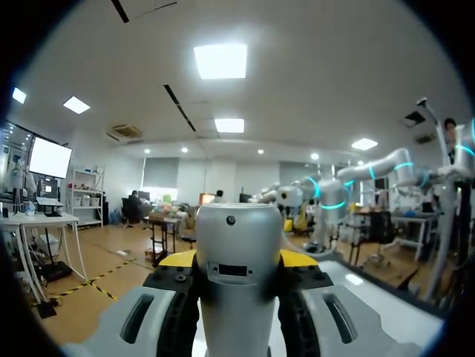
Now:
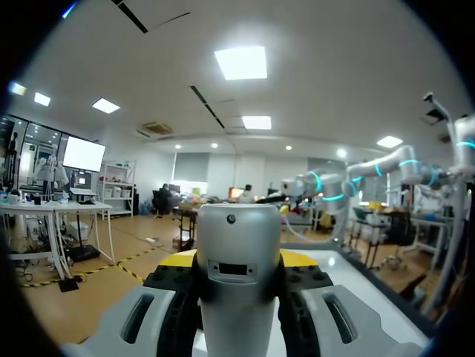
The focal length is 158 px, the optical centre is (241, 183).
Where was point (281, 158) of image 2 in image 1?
[253, 162]
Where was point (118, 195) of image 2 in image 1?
[87, 203]
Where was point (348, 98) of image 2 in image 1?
[326, 101]
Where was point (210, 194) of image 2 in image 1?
[180, 201]
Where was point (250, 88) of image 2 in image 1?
[226, 88]
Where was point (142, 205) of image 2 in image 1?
[112, 214]
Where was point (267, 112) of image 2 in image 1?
[241, 115]
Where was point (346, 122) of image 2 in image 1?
[322, 125]
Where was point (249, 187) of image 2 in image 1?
[220, 192]
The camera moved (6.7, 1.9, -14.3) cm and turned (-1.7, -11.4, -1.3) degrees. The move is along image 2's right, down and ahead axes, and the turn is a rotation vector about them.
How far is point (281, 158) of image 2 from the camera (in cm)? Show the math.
Match in image 1: (253, 162)
Lens distortion: small
With the camera's turn undone = (253, 162) rotated by (1.7, 11.4, 1.3) degrees = (286, 157)
Shift in x = 286 - 281 = 5 px, too small to triangulate
Depth by eye ~ 501.3 cm
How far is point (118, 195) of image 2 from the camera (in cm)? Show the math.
Match in image 1: (87, 203)
Lens distortion: too large to triangulate
Depth by eye ~ 343.9 cm
